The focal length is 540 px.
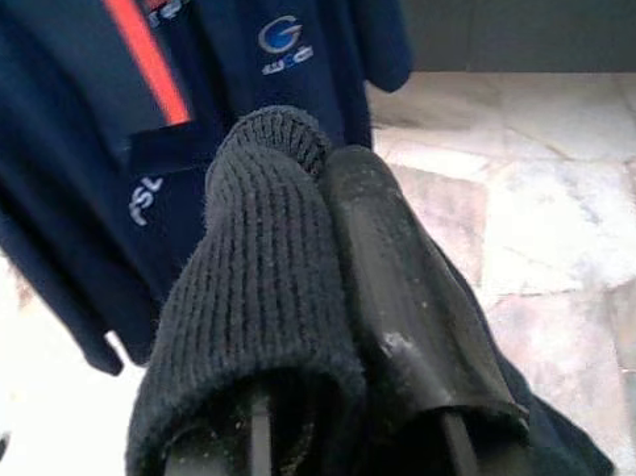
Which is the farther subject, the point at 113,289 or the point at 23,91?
the point at 113,289

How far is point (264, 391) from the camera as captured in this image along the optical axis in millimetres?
85

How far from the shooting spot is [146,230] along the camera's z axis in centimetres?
43.2

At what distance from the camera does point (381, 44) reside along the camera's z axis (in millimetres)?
547

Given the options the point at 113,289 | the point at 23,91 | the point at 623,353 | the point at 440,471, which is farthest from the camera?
the point at 623,353

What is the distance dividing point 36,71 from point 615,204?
1033 millimetres

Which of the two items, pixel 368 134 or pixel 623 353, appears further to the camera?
pixel 623 353

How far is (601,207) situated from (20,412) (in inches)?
45.46

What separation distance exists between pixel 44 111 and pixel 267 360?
31.9cm

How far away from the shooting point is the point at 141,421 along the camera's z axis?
8.3 centimetres

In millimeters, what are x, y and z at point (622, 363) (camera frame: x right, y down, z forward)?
(480, 199, 858)

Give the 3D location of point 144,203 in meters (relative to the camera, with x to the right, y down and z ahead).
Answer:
(-0.138, -0.028, 0.421)

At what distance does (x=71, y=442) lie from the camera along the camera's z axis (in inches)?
35.29

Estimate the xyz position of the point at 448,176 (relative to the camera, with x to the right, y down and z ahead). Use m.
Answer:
(0.276, -0.129, 1.153)

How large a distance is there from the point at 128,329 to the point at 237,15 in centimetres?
27.9

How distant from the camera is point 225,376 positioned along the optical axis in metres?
0.082

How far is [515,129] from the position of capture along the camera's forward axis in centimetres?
121.1

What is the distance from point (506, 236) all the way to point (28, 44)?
0.900 metres

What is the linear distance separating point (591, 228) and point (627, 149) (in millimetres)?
230

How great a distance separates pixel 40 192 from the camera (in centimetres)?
36.6

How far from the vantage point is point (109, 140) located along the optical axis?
37.3 cm

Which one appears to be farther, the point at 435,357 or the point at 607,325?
the point at 607,325

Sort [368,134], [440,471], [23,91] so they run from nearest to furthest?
[440,471] < [23,91] < [368,134]
